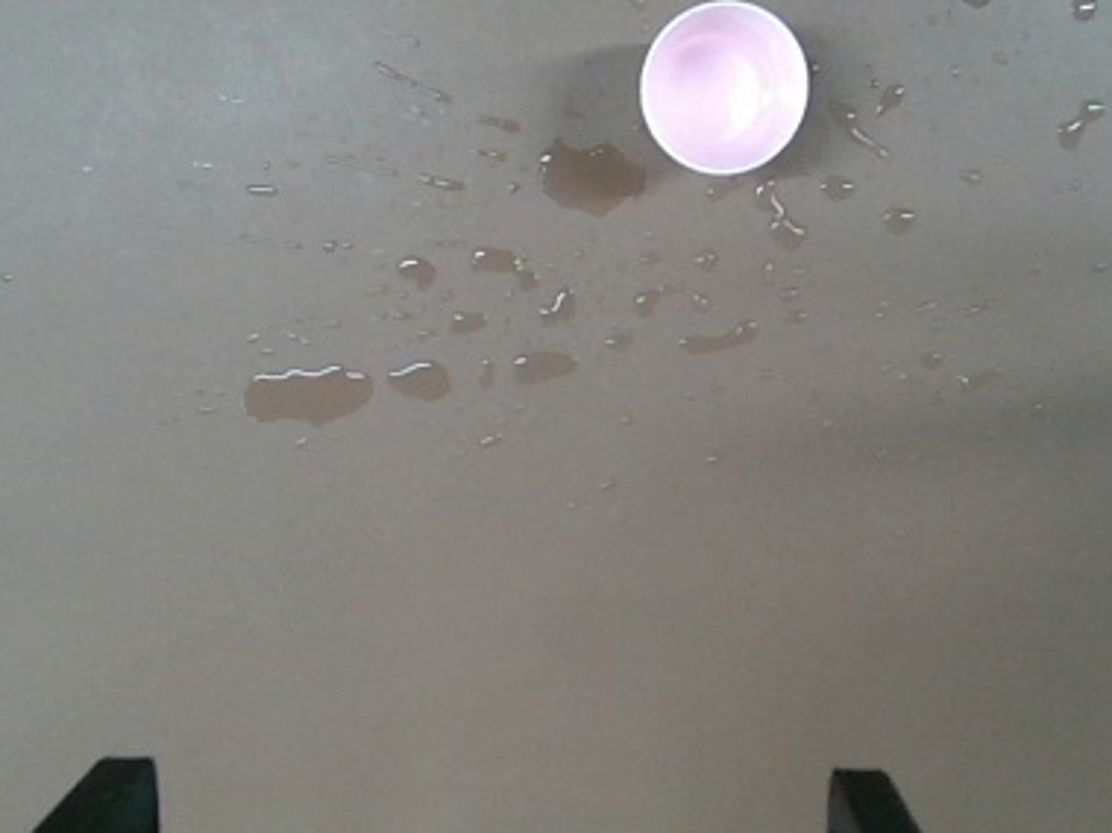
Operator: Would the pink cup be too wide for fingers opened to 3 cm?
Robot: Yes.
Operator: In which direction, left or right, would the pink cup need to slide to be horizontally centred in this wrist-camera image?
Robot: left
